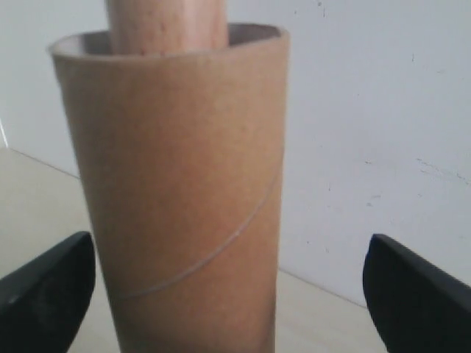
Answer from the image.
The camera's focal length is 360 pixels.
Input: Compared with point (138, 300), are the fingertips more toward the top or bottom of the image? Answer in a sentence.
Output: The fingertips are closer to the top edge than point (138, 300).
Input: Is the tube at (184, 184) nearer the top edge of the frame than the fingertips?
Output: Yes.
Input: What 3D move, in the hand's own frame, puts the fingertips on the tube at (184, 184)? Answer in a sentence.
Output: I can touch the tube at (184, 184) with my fingertips by moving 9 mm to the left, 45 mm up and 40 mm back.
